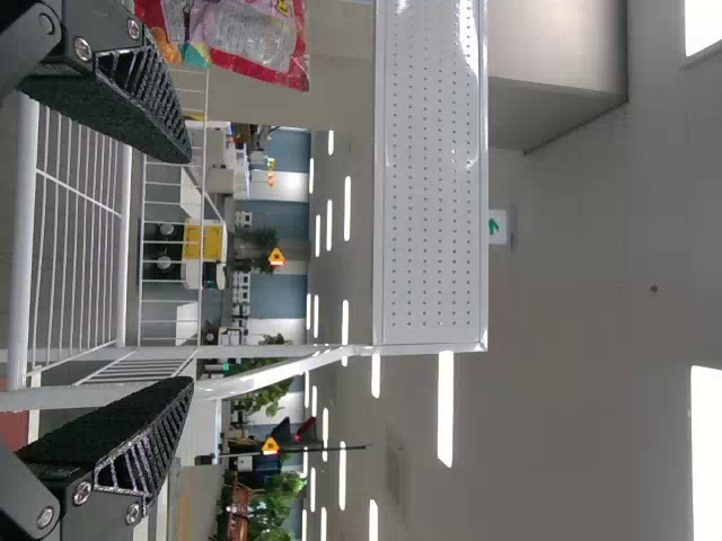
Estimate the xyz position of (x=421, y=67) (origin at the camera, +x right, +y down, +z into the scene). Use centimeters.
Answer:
(8.7, -31.9, 70.1)

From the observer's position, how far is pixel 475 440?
3315mm

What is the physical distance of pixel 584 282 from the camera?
7.341 ft

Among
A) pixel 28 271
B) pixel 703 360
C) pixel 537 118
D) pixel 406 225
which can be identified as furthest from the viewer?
pixel 537 118

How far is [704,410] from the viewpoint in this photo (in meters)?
1.61

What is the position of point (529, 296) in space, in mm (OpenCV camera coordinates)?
(986, 177, 2680)

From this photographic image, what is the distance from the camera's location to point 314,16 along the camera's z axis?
5.554ft

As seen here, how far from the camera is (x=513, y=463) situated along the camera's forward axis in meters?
2.84

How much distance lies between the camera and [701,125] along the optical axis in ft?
5.44

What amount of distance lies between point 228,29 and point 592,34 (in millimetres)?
1997

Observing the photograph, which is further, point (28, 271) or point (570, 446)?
point (570, 446)

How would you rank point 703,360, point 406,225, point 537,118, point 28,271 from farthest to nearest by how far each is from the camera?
point 537,118
point 703,360
point 406,225
point 28,271

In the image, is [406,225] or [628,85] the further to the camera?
[628,85]

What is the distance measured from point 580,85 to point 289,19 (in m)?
1.78

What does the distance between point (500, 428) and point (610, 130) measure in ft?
6.50

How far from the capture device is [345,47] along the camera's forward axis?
1713 mm

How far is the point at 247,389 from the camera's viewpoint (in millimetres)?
395

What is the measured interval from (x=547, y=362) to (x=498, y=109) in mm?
1412

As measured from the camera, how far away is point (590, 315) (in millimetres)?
2191

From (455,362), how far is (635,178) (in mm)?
2123

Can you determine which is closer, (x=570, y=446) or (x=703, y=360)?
(x=703, y=360)

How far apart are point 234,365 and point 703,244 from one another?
25.920 feet

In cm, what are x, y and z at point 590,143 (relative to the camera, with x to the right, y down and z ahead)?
(112.3, -62.4, 221.1)
